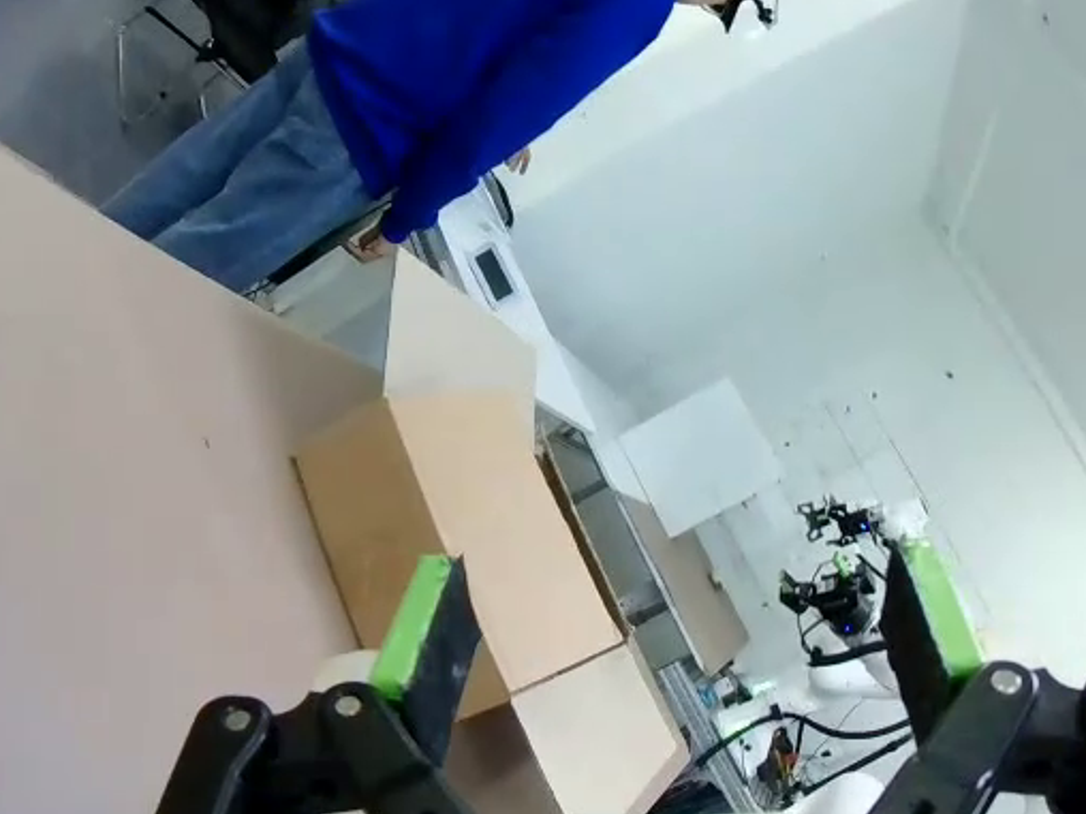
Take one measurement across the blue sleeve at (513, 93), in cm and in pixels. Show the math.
Actual size ≈ 12.2 cm
Opposite edges: (496, 72), (544, 130)
Apparent size = √((544 - 496)² + (130 - 72)²) = 75 px
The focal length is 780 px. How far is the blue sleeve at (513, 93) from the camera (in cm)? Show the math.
Depth = focal length · actual size / apparent size = 780 · 12.2 / 75 = 126.9 cm
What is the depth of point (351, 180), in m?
1.275
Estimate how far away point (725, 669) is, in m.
2.297
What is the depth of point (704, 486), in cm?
244.5
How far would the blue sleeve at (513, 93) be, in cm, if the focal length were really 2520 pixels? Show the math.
Depth = focal length · actual size / apparent size = 2520 · 12.2 / 75 = 409.9 cm
